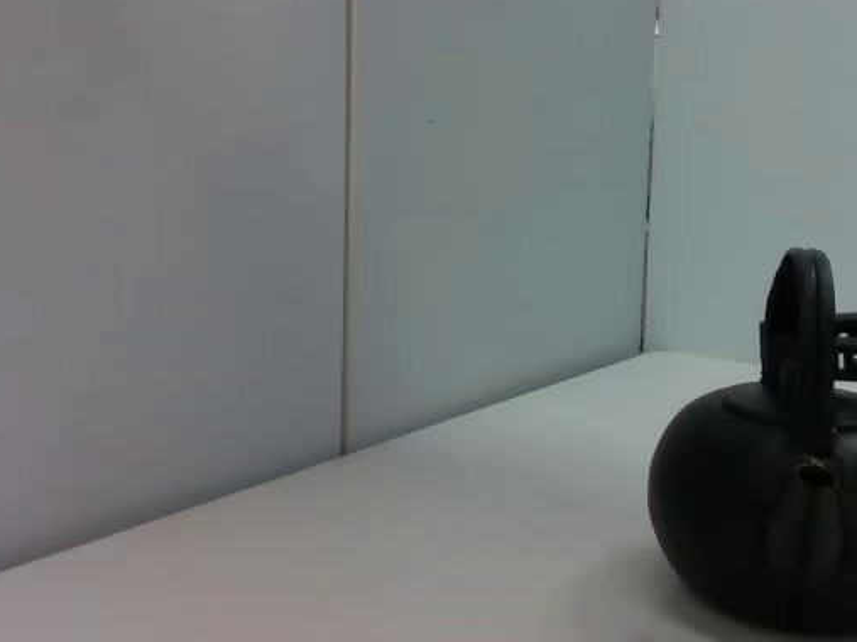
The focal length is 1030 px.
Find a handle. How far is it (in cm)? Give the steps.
Location: (800, 304)
Edges: (798, 249), (798, 446)
Apparent span = 446 - 249 = 197 px
Real span ≈ 8.2 cm
Distance from the camera = focal length · real span / apparent span = 1030 · 8.2 / 197 = 42.9 cm
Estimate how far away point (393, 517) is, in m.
0.548
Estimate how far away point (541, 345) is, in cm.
83.4
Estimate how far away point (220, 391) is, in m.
0.569
